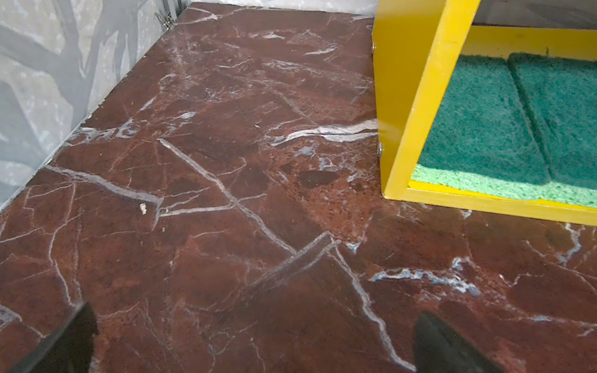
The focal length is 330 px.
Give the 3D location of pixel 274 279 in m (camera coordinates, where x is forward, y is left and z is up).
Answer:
(0.193, 0.015, -0.048)

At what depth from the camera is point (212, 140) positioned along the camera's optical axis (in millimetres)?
253

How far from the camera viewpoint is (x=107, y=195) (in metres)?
0.220

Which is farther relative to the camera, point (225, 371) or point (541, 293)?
point (541, 293)

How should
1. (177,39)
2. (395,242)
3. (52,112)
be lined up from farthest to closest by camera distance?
1. (177,39)
2. (52,112)
3. (395,242)

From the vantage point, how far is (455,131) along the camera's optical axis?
22.0 cm

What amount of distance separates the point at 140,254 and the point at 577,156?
26.0 centimetres

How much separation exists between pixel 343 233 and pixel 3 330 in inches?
7.83

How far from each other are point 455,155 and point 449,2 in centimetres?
9.8

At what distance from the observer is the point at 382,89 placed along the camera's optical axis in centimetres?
25.5

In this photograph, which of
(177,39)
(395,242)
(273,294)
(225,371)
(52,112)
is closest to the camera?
(225,371)

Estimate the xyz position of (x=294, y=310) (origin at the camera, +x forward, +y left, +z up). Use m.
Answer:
(0.185, 0.004, -0.061)

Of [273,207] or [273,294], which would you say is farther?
[273,207]

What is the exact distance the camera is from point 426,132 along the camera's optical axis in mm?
181

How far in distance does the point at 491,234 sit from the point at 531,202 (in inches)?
1.15

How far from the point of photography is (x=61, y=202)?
0.215m

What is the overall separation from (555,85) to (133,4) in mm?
429

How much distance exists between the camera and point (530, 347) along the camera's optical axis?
7.19 inches

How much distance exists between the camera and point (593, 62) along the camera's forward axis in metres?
0.261

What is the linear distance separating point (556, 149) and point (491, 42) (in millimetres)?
114

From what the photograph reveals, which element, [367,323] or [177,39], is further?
[177,39]

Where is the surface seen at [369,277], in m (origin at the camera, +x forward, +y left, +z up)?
(0.197, -0.038, -0.046)

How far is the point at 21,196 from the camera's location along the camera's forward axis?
216 mm
